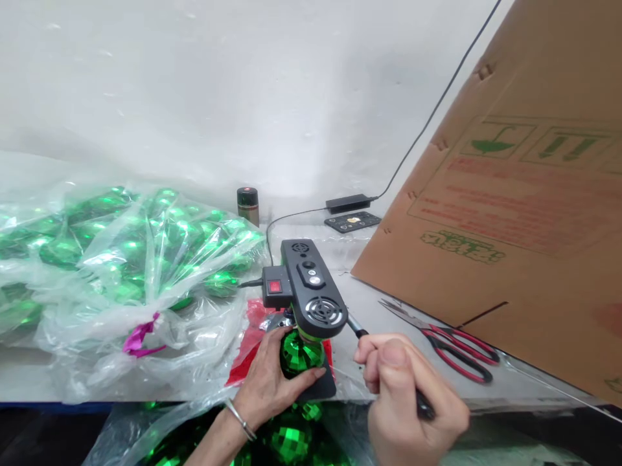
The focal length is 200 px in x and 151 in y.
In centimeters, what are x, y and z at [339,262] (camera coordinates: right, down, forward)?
(7.4, 10.7, 57.1)

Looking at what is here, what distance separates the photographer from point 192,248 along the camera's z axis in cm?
37.6

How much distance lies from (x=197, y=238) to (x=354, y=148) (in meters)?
0.565

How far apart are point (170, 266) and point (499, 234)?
532mm

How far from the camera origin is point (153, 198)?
458mm

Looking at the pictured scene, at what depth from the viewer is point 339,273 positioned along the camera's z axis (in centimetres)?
56.2

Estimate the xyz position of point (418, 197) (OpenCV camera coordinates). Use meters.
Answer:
(0.175, -0.078, 0.367)

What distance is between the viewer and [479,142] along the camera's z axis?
29.2 centimetres

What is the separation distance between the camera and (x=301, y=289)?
0.217 meters

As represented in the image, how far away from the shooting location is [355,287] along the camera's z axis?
0.522m

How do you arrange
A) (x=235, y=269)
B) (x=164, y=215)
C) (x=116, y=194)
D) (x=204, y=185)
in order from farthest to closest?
(x=204, y=185) → (x=116, y=194) → (x=164, y=215) → (x=235, y=269)

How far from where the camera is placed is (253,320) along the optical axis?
15.34 inches

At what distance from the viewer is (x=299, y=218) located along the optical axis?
57.2 centimetres

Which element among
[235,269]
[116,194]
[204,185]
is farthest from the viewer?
[204,185]

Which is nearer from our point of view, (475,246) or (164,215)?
(475,246)

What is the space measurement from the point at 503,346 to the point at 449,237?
1.043ft

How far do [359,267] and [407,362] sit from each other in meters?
0.371

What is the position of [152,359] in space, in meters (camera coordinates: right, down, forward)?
(-0.212, 0.226, 0.243)

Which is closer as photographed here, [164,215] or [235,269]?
[235,269]

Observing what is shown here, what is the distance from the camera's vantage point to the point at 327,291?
0.724ft

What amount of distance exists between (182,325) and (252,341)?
0.412 ft

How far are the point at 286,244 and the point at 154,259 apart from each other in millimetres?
250
